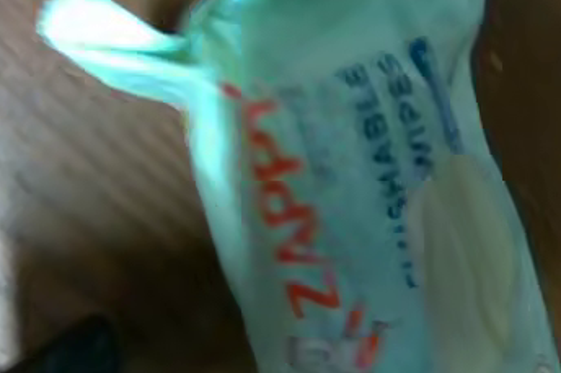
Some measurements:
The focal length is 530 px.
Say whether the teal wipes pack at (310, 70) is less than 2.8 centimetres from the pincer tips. No.
